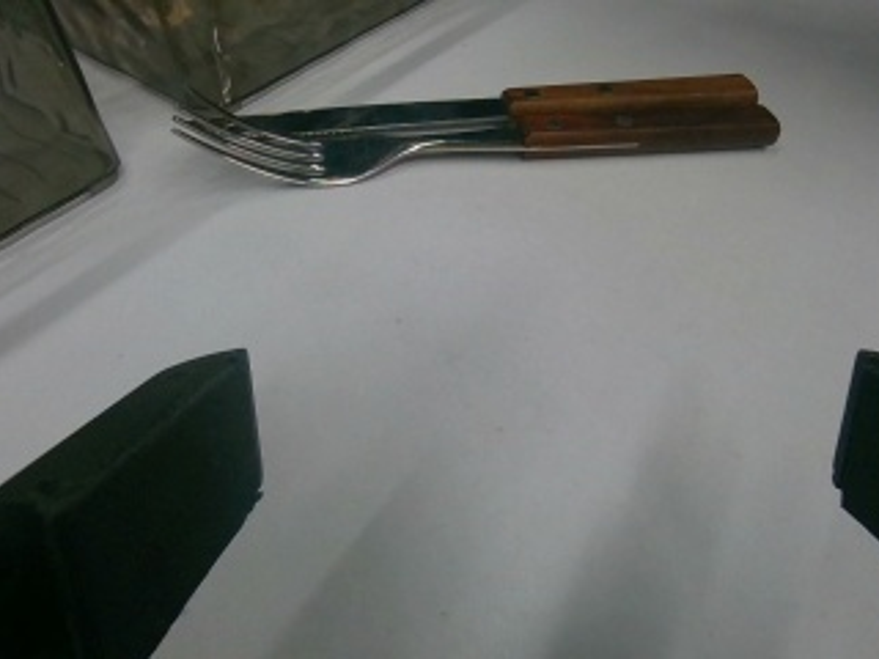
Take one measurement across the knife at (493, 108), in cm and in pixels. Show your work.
Physical size ≈ 17.7 cm
Opposite edges: (266, 129), (753, 86)
Apparent size = √((753 - 266)² + (129 - 86)²) = 489 px
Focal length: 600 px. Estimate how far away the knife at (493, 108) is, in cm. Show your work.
Depth = focal length · physical size / apparent size = 600 · 17.7 / 489 = 21.7 cm
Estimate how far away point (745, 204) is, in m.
0.205
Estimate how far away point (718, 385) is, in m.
0.157
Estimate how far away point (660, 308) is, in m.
0.171
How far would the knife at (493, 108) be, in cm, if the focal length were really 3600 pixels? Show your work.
Depth = focal length · physical size / apparent size = 3600 · 17.7 / 489 = 130.3 cm
